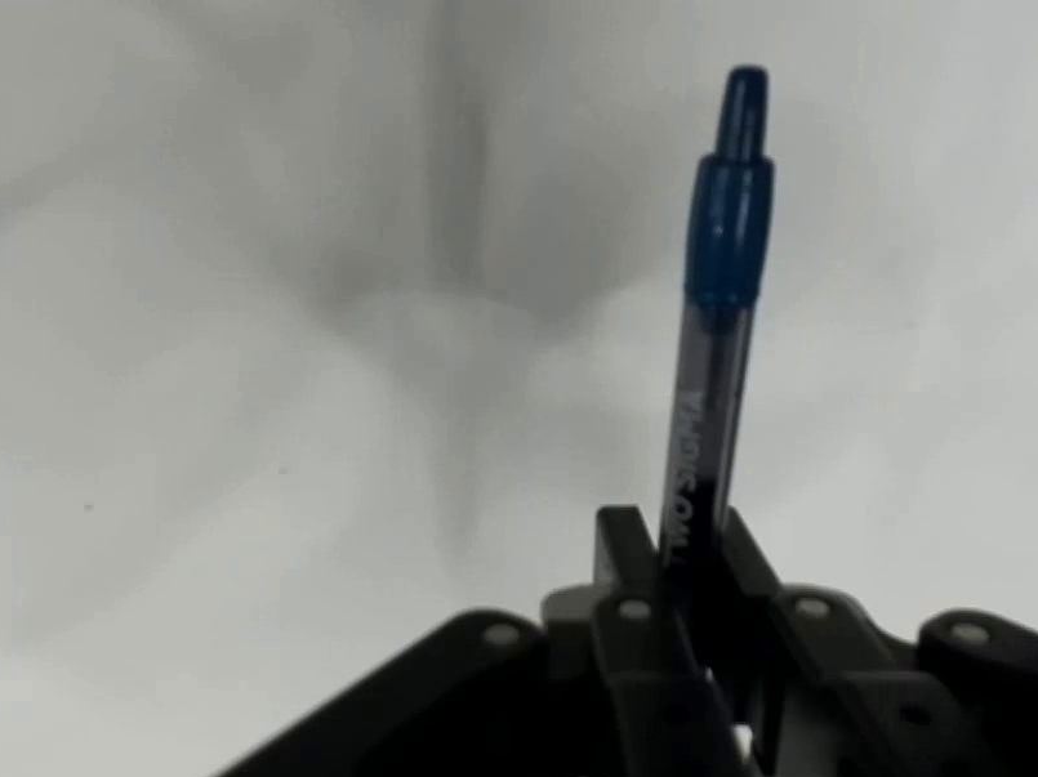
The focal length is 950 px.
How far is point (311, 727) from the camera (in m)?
0.103
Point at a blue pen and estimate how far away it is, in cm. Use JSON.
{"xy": [729, 223], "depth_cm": 13.4}
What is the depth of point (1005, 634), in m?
0.120
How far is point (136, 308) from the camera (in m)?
0.235
